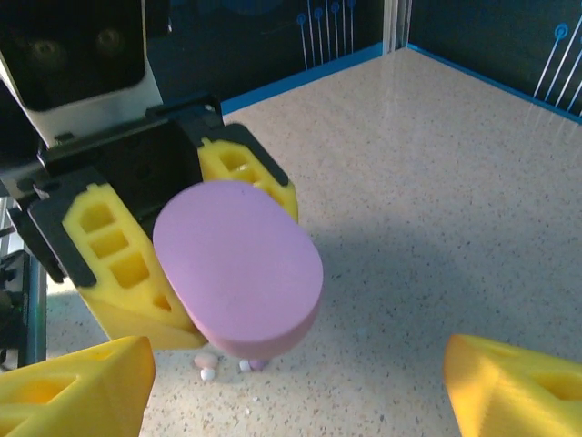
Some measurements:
The vector from the surface at column 444, row 317 to the surface at column 90, row 314 has a length of 14.2 inches.
The estimated distance from the surface at column 376, row 358 to the surface at column 525, row 254 is 7.5 inches.
In the real scene, the surface at column 468, row 406 and the surface at column 416, row 232 are separated by 12.9 inches, point to point.
Comparing the surface at column 376, row 358 and the surface at column 525, row 254, the smaller distance from the camera belongs to the surface at column 376, row 358.
The surface at column 468, row 406 is at a depth of 3.2 inches.
Along the camera's viewing axis, the surface at column 90, row 314 is 14.9 inches out.
Along the camera's viewing axis, the surface at column 464, row 31 is 24.5 inches out.
Seen from the camera, the surface at column 444, row 317 lies at a depth of 12.8 inches.
